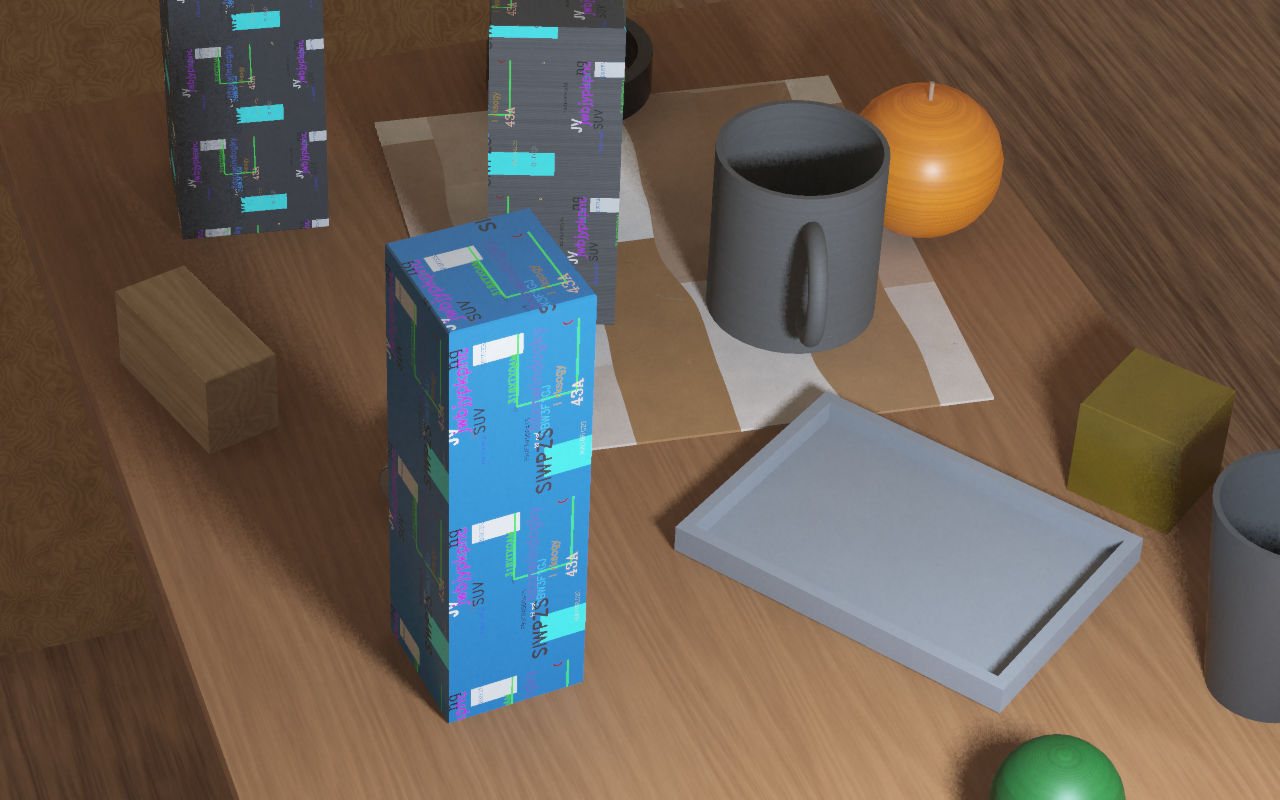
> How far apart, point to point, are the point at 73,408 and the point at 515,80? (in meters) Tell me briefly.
roughly 0.85 metres
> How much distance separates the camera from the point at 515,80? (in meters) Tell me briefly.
Estimated at 1.53 metres.
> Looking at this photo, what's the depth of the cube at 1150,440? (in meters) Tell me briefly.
Maybe 1.49 metres.
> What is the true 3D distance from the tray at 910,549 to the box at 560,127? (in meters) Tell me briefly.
About 0.26 metres, straight-line.
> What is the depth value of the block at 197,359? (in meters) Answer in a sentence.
The depth is 1.52 metres.
